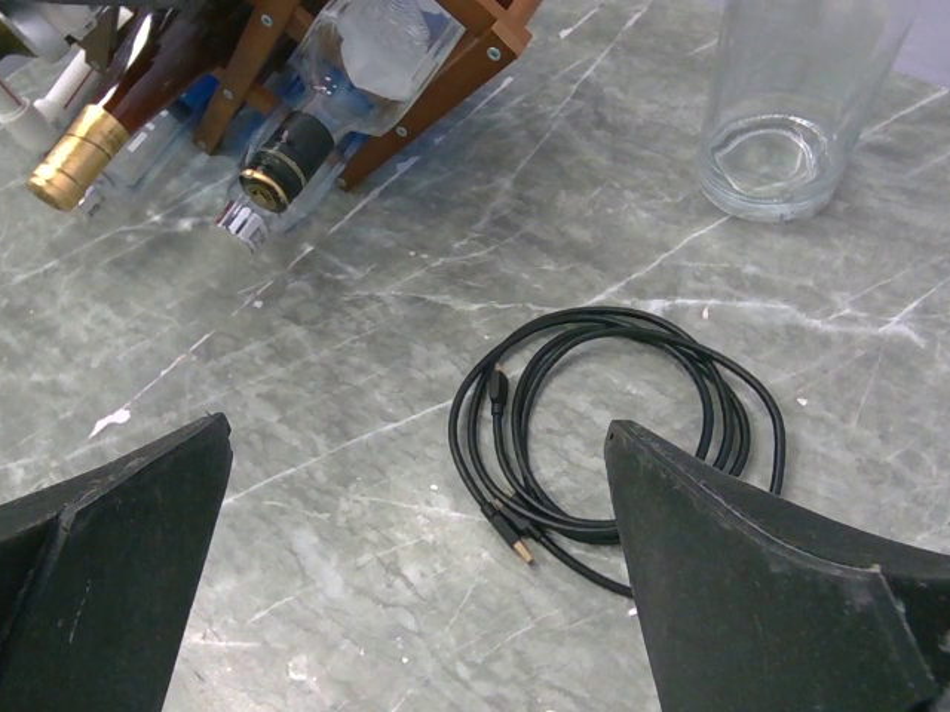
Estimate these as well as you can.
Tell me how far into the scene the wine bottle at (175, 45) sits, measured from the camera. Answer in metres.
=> about 0.406 metres
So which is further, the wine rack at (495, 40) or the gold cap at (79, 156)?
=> the gold cap
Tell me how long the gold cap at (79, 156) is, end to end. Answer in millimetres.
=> about 66 millimetres
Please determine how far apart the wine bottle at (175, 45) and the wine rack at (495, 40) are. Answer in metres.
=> about 0.215 metres
